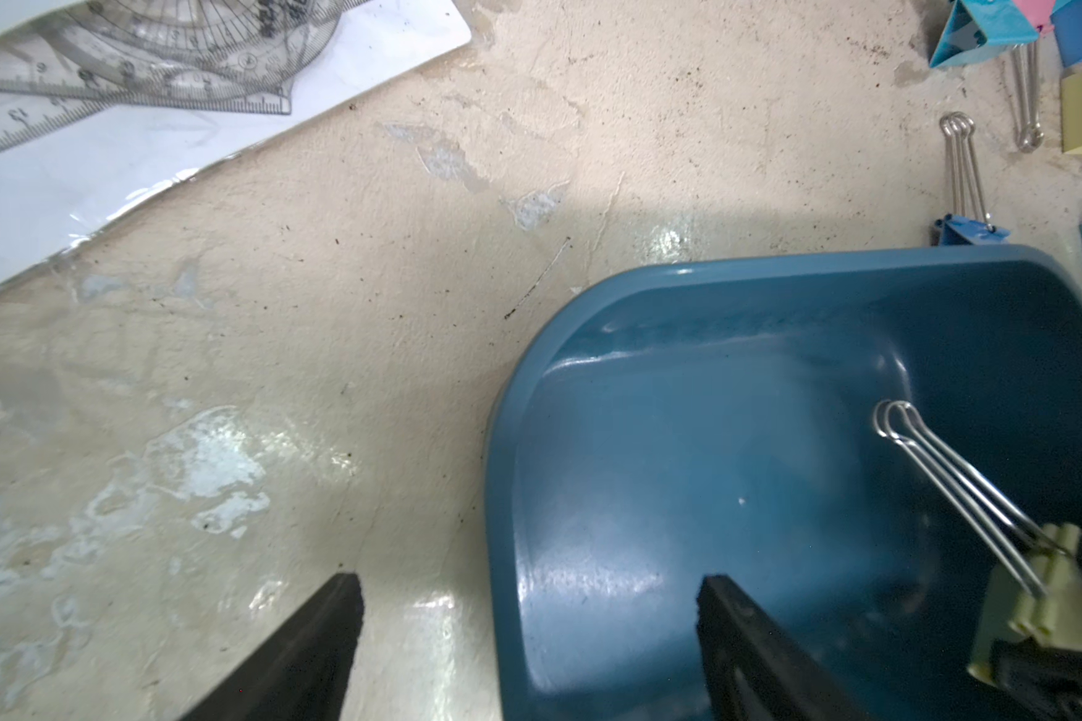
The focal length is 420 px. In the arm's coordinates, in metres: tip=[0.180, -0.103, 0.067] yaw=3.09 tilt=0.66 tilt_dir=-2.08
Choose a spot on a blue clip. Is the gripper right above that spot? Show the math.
Blue clip: at (988, 26)
Where the gripper would land: (492, 533)
Gap right in the image ≈ 0.256 m
Gap up in the image ≈ 0.226 m
Image right, in the arm's axes = (cos(yaw), sin(yaw)) = (cos(3.09), sin(3.09)) = (-0.999, 0.052)
Image up, in the arm's axes = (-sin(yaw), cos(yaw)) = (-0.052, -0.999)
Move = gap right * image right + gap up * image up = 0.256 * (-0.999, 0.052) + 0.226 * (-0.052, -0.999) = (-0.267, -0.212) m
Goal = tip + move = (0.180, -0.103) + (-0.267, -0.212) = (-0.087, -0.315) m
Length of the move = sqrt((-0.267)^2 + (-0.212)^2) = 0.341 m
Lined up (within 0.02 m)? 0.341 >= 0.02, so no
